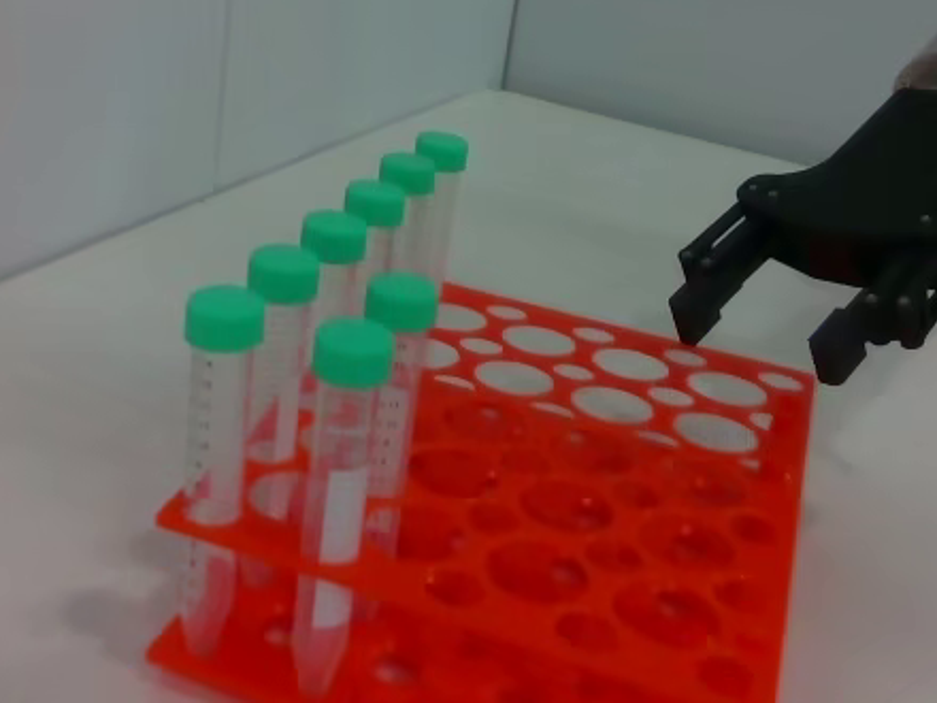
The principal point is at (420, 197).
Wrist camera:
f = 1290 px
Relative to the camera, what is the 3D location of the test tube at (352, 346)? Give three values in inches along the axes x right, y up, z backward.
(-0.7, -1.5, -13.4)
